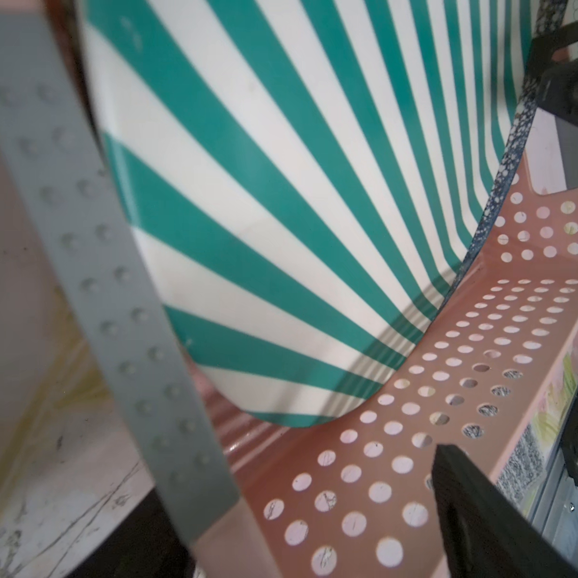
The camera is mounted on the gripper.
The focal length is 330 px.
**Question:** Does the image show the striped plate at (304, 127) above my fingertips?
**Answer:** yes

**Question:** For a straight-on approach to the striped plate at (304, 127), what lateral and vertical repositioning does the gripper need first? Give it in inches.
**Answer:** 0.2 inches to the left, 3.3 inches up

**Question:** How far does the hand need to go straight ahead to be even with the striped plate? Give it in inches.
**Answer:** 1.6 inches

